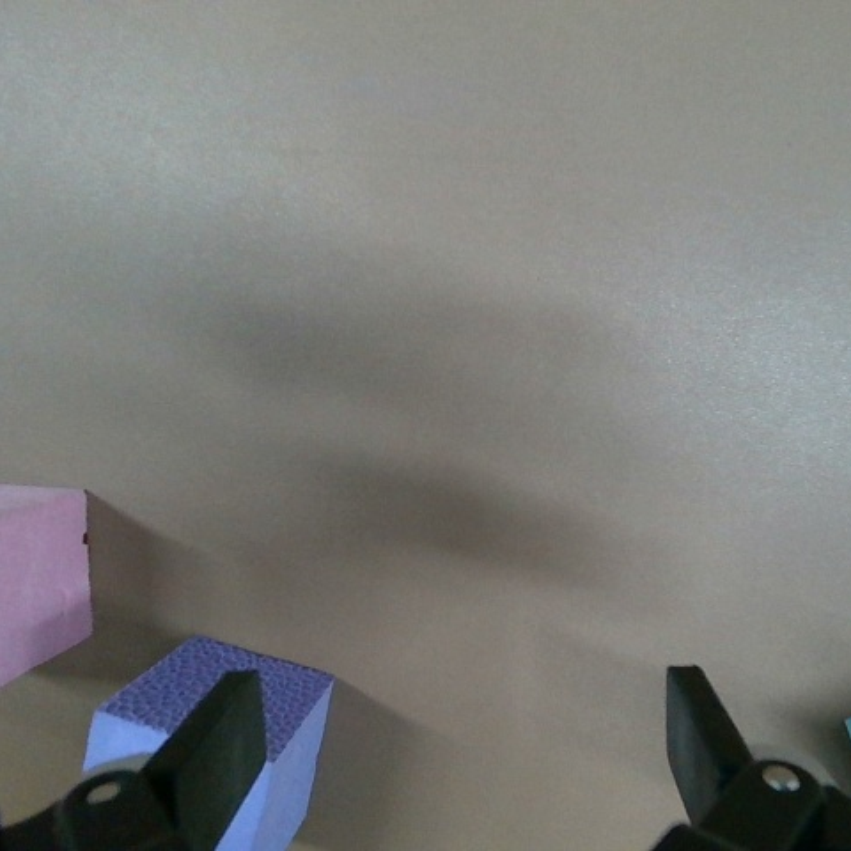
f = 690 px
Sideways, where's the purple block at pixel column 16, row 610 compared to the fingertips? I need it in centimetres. Left 15.9 cm.
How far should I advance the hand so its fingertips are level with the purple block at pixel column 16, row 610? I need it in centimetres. Roughly 7.1 cm.
